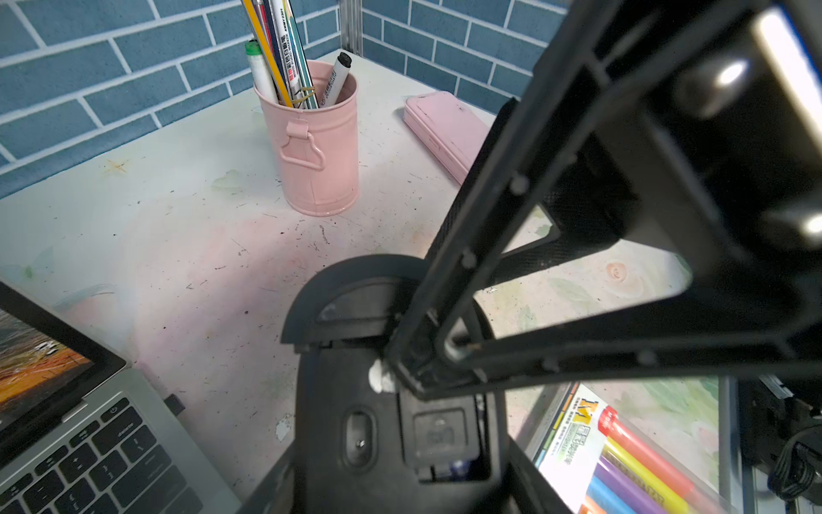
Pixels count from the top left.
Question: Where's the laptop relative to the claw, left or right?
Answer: left

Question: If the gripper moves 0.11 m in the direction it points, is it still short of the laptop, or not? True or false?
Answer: False.

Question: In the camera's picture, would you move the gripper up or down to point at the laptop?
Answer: down

